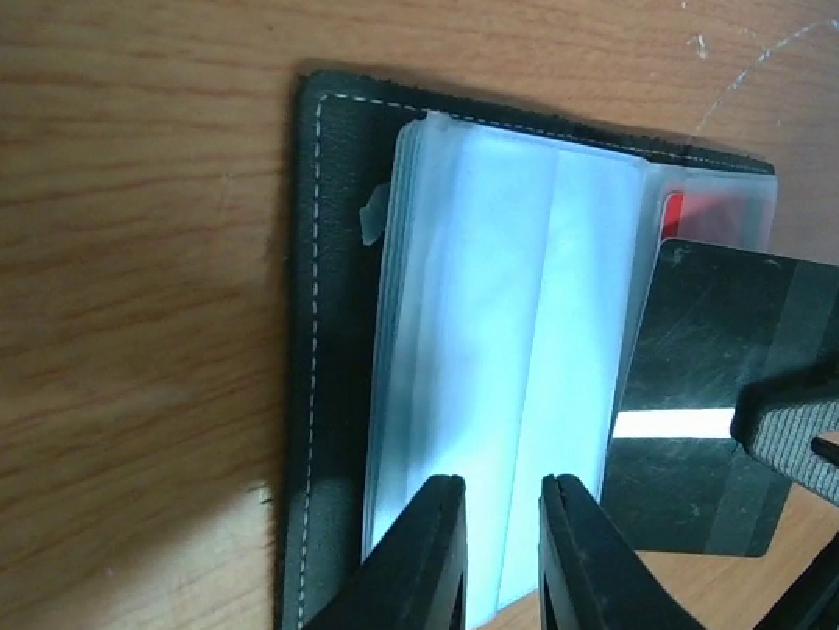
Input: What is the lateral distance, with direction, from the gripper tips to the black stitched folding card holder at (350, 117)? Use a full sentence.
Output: Seen from the wrist camera, the black stitched folding card holder at (350, 117) is offset from the fingertips by 2.3 cm left.
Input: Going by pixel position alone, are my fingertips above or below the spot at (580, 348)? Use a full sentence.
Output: The fingertips appear below the spot at (580, 348) in the picture.
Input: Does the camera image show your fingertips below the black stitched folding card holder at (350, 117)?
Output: Yes.
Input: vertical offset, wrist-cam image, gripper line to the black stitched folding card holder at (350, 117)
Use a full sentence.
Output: In the wrist view, the vertical jog that puts the tool tip in line with the black stitched folding card holder at (350, 117) is 5.6 cm up.
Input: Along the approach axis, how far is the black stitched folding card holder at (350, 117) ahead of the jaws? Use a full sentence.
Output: Depth-wise, along the approach, the black stitched folding card holder at (350, 117) lies in front of the fingers by 2.3 cm.
